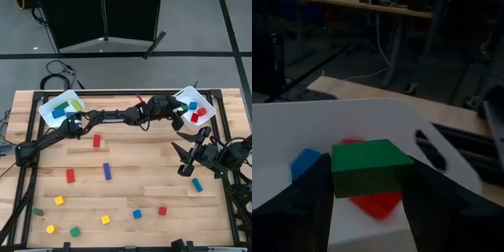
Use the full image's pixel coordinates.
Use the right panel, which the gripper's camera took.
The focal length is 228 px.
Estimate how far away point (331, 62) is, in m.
2.75
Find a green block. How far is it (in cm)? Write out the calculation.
Pixel: (370, 167)
Opposite edges: (331, 172), (413, 163)
Apparent size = √((413 - 331)² + (172 - 163)²) = 82 px
Real size ≈ 3.3 cm
Distance = focal length · real size / apparent size = 228 · 3.3 / 82 = 9.2 cm
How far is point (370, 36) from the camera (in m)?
3.00
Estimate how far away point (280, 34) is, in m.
1.93
